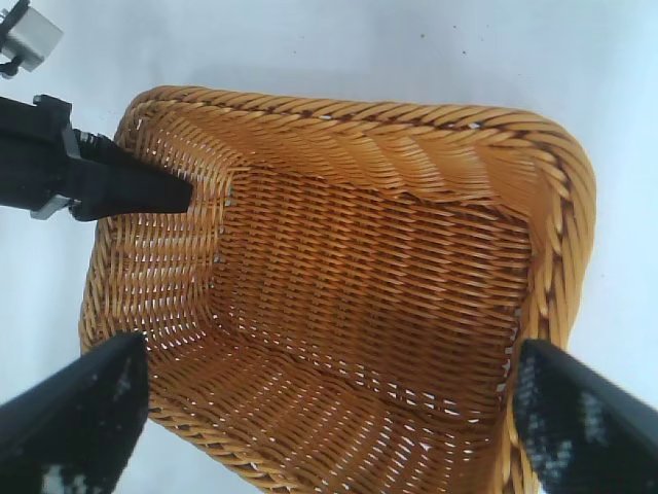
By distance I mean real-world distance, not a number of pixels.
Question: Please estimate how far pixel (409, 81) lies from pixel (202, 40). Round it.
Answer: approx 7 inches

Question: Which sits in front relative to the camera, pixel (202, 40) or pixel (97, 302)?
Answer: Pretty sure it's pixel (97, 302).

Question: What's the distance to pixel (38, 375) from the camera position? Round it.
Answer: It's 21 inches away.

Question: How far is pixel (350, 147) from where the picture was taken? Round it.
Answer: About 10 inches from the camera.

